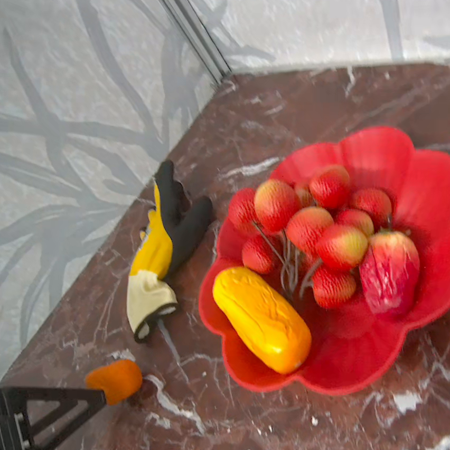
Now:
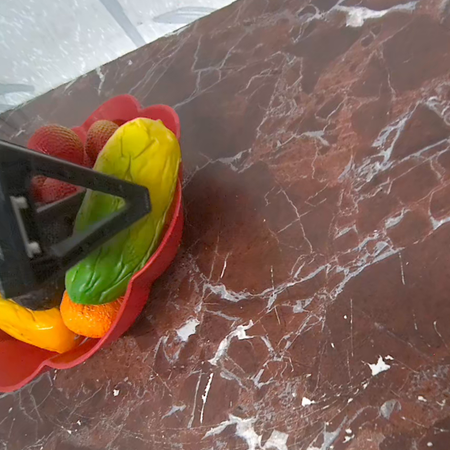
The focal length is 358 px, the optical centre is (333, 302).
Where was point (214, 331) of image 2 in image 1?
[438, 420]
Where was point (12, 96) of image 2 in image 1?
[252, 59]
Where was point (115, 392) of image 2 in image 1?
[314, 420]
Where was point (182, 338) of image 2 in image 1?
[398, 407]
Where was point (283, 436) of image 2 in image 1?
out of view
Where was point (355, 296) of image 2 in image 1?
out of view
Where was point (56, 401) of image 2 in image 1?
[251, 392]
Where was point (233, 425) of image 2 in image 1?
out of view
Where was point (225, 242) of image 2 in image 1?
out of view
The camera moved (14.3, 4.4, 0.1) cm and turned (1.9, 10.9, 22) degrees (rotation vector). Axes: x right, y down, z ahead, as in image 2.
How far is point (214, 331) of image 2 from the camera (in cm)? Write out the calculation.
In image 1: (438, 420)
Lens distortion: small, but non-square pixels can throw off triangulation
Depth by eye: about 26.9 cm
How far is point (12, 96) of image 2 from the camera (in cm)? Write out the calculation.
In image 1: (252, 59)
Lens distortion: small, but non-square pixels can throw off triangulation
Depth by eye: about 61.3 cm
